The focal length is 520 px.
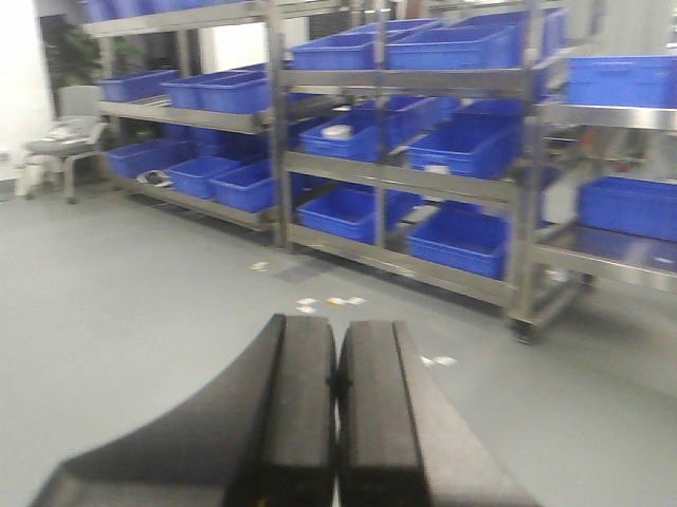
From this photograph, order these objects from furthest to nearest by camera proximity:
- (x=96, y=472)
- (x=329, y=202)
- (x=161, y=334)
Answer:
(x=329, y=202) → (x=161, y=334) → (x=96, y=472)

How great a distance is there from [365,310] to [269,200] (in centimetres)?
91.2

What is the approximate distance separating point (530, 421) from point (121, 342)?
148.6cm

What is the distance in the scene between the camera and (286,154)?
2645mm

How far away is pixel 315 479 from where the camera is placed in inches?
2.87

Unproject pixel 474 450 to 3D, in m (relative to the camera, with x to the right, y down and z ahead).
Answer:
(0.021, 0.031, 0.073)

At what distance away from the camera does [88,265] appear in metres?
2.84

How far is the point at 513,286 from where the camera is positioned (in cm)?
204.2

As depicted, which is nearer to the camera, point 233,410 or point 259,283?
point 233,410

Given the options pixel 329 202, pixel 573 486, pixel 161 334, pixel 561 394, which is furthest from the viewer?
pixel 329 202

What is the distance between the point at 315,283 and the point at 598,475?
1.42m

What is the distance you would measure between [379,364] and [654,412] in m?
1.89

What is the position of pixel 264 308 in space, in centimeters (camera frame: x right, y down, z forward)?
(-26.8, 34.6, 231.4)

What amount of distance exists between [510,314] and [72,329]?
1.78 meters

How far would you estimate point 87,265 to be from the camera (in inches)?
111.83

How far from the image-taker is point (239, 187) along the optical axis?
284.3 cm

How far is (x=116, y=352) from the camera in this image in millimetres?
1996

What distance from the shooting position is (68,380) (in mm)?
1844

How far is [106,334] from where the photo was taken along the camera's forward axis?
211.6 cm

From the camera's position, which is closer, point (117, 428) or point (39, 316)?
point (117, 428)

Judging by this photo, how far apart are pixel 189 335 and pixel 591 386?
4.761 ft

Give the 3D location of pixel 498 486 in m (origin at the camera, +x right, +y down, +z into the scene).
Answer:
(0.021, 0.032, 0.066)

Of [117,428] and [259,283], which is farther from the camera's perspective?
[259,283]
